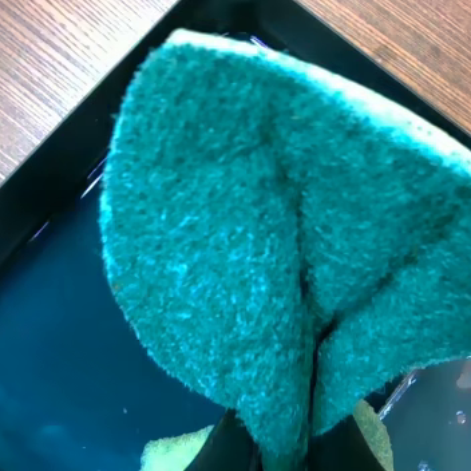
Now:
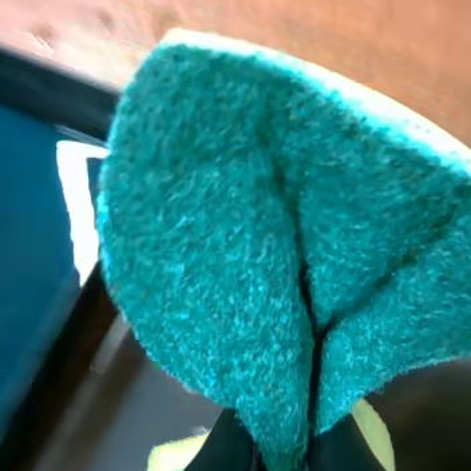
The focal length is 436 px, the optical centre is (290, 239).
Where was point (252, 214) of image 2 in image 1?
moved
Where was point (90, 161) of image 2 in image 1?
hidden
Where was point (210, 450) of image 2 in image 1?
on the gripper
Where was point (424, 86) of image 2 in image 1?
out of view
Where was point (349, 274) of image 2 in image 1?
moved
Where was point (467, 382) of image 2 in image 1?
out of view
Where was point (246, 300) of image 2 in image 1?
moved
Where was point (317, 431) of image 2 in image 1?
on the gripper
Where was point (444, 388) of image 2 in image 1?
out of view
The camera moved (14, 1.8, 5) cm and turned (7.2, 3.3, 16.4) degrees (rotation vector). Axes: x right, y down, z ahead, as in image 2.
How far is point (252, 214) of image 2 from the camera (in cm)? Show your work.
Same point in image 1: it moved, so can't triangulate
Depth by eye ≈ 7.1 cm
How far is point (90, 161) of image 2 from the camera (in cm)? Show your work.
Same point in image 1: hidden, so can't triangulate
Depth by eye ≈ 20.2 cm
